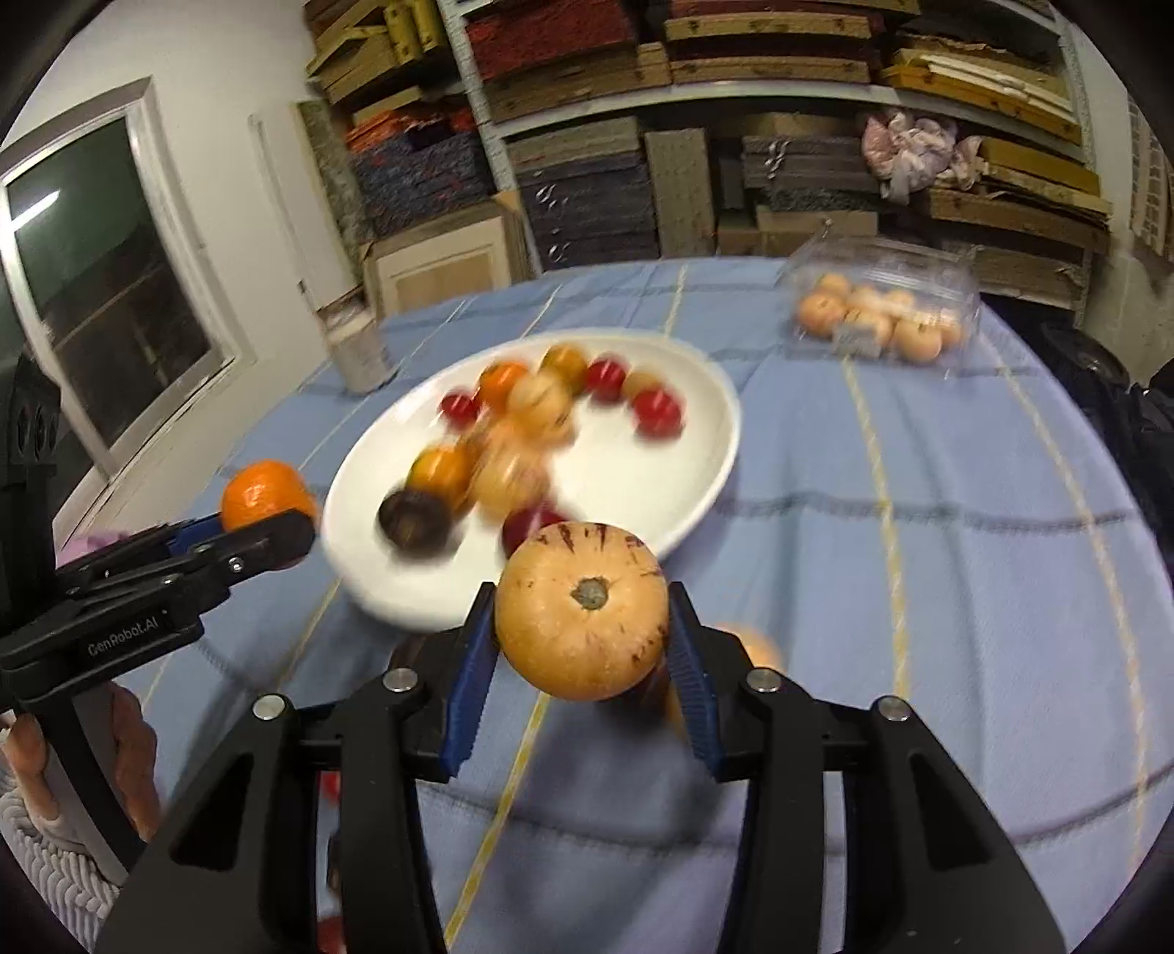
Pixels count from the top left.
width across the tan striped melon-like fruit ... 0.043 m
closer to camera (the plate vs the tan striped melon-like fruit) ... the tan striped melon-like fruit
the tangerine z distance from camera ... 0.148 m
